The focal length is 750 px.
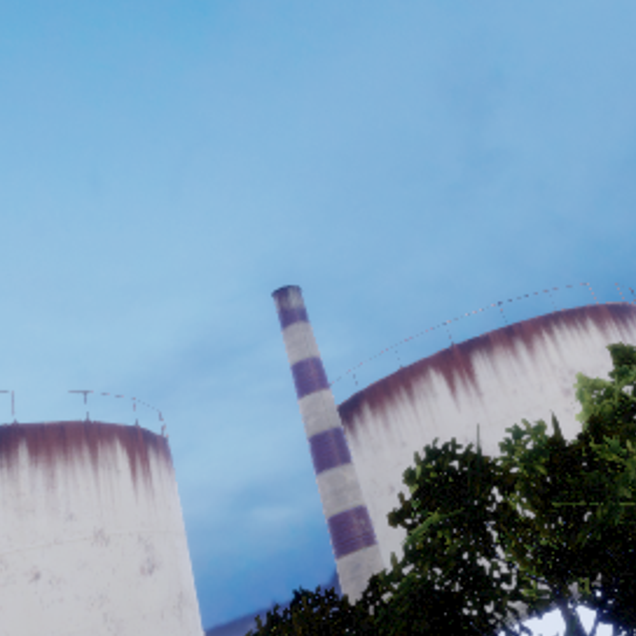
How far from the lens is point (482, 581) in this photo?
1425 centimetres

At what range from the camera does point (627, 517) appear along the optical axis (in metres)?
15.3

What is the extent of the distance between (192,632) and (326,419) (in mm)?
25459

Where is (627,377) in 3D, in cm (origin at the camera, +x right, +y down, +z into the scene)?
(914, 170, 2135)

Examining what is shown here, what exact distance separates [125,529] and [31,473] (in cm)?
1075

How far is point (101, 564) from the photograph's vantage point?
75210mm

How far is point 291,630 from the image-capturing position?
15.9 m

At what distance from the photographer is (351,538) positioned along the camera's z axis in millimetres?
73760

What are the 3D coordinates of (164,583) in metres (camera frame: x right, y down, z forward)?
(-13.50, 24.35, 81.59)

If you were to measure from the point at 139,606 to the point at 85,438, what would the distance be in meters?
15.8

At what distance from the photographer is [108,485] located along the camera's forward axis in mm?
79247

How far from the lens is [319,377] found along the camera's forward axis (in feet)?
261

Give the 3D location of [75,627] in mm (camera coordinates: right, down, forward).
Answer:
(-18639, 24226, 71477)

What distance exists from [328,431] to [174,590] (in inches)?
865

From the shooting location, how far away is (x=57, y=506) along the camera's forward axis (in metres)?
74.3

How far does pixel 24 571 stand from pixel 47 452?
9.94 m

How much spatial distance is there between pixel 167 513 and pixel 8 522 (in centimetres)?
1935

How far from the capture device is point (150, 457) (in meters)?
87.3
